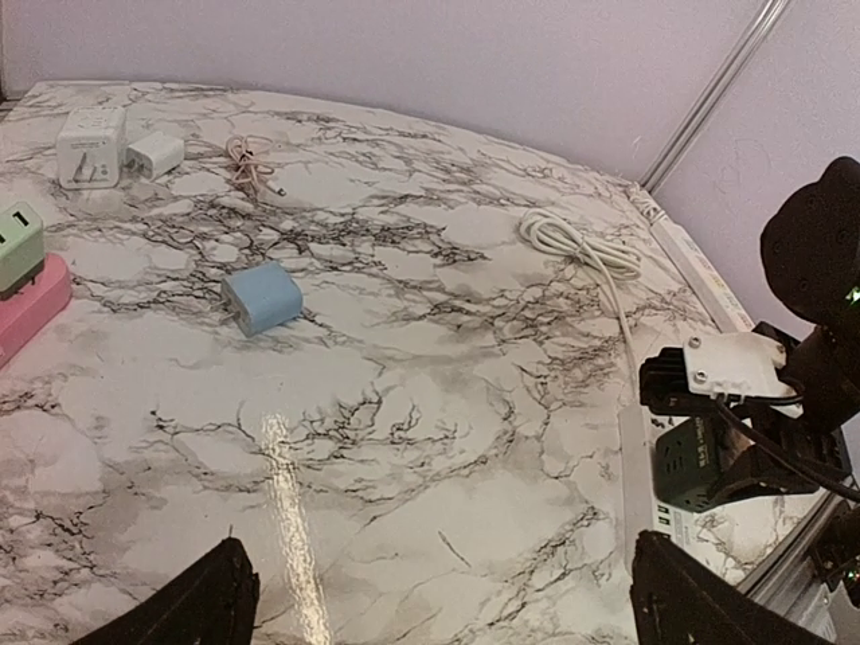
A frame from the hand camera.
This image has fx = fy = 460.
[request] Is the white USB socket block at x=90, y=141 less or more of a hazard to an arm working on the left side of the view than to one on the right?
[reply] More.
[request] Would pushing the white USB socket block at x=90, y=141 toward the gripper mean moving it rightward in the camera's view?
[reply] Yes.
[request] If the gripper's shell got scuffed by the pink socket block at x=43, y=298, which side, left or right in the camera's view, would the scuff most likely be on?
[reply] Left.
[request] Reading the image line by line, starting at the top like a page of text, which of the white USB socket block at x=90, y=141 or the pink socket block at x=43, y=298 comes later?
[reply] The pink socket block.
